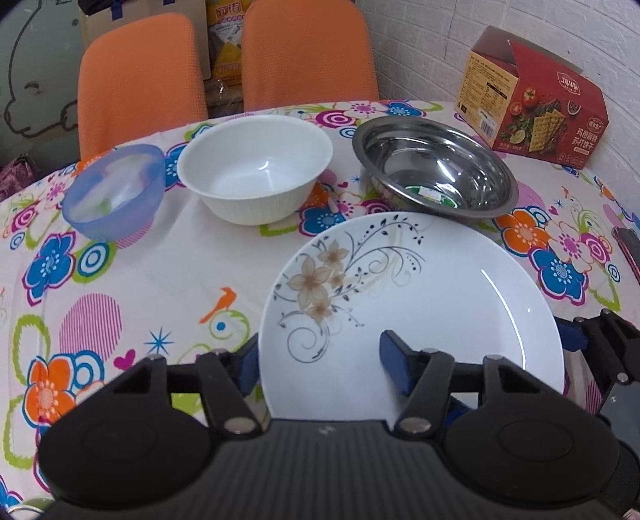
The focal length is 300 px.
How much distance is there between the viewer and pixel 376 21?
799 mm

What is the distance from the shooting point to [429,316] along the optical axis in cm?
17.8

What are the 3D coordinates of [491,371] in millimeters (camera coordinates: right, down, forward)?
(51, 33, 80)

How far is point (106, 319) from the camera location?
161 millimetres

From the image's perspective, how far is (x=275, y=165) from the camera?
0.251 m

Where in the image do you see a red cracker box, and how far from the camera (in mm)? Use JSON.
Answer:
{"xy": [536, 108], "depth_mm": 273}

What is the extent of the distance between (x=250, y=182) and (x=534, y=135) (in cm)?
36.8

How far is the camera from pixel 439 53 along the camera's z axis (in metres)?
0.611

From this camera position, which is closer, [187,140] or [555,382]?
[555,382]

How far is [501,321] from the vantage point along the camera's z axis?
16.7cm

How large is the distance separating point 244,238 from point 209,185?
0.060 meters

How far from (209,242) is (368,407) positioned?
0.156 meters

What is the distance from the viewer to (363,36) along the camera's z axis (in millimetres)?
651

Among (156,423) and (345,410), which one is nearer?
(156,423)

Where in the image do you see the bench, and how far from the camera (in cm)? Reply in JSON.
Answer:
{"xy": [168, 264], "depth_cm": 19.2}

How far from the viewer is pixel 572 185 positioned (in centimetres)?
31.7

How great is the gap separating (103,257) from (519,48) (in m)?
0.492

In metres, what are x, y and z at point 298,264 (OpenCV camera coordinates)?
(-0.018, -0.001, 0.165)

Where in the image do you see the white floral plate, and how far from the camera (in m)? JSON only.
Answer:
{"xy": [420, 288], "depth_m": 0.189}

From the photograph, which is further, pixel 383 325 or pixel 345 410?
pixel 383 325
